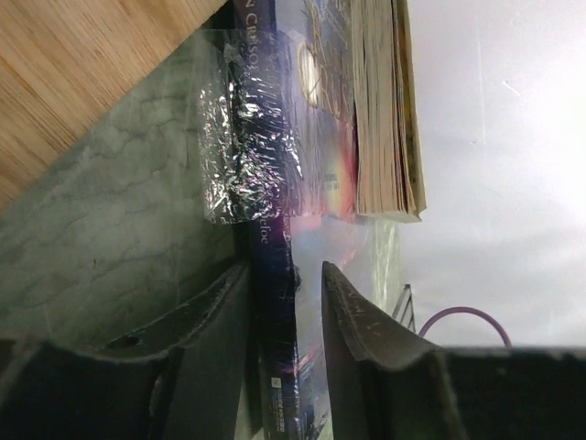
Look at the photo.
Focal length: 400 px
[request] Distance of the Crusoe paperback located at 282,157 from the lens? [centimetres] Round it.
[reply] The Crusoe paperback located at 282,157 sits about 13 centimetres away.
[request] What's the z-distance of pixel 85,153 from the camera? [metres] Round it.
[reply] Approximately 0.10 metres.
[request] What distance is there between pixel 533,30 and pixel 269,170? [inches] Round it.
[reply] Estimated: 17 inches.
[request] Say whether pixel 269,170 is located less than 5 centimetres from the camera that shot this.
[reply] no
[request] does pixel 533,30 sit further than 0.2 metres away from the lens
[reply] yes
